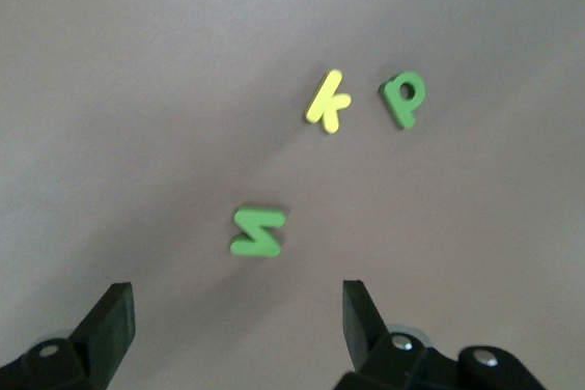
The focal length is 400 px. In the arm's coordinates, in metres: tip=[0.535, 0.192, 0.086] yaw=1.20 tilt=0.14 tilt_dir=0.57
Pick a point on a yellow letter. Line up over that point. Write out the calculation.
Yellow letter: at (326, 101)
Where the gripper would land: (230, 211)
Gap right in the image ≈ 0.058 m
Gap up in the image ≈ 0.069 m
Image right, in the arm's axes = (cos(yaw), sin(yaw)) = (cos(1.20), sin(1.20)) = (0.362, 0.932)
Image up, in the arm's axes = (-sin(yaw), cos(yaw)) = (-0.932, 0.362)
Move = gap right · image right + gap up · image up = 0.058 · (0.362, 0.932) + 0.069 · (-0.932, 0.362) = (-0.043, 0.079) m
Target = tip + move = (0.535, 0.192) + (-0.043, 0.079) = (0.492, 0.271) m
Length of the move = √((-0.043)² + 0.079²) = 0.090 m
Lined up before moving (within 0.02 m)? 0.090 ≥ 0.02, so no
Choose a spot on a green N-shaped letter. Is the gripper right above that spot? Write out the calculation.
Green N-shaped letter: at (258, 232)
Where the gripper would land: (230, 211)
Gap right in the image ≈ 0.016 m
Gap up in the image ≈ -0.012 m
Image right, in the arm's axes = (cos(yaw), sin(yaw)) = (cos(1.20), sin(1.20)) = (0.362, 0.932)
Image up, in the arm's axes = (-sin(yaw), cos(yaw)) = (-0.932, 0.362)
Move = gap right · image right + gap up · image up = 0.016 · (0.362, 0.932) + (-0.012) · (-0.932, 0.362) = (0.017, 0.011) m
Target = tip + move = (0.535, 0.192) + (0.017, 0.011) = (0.552, 0.203) m
Length of the move = √(0.017² + 0.011²) = 0.02025 m
Lined up (within 0.02 m)? 0.02025 ≥ 0.02, so no
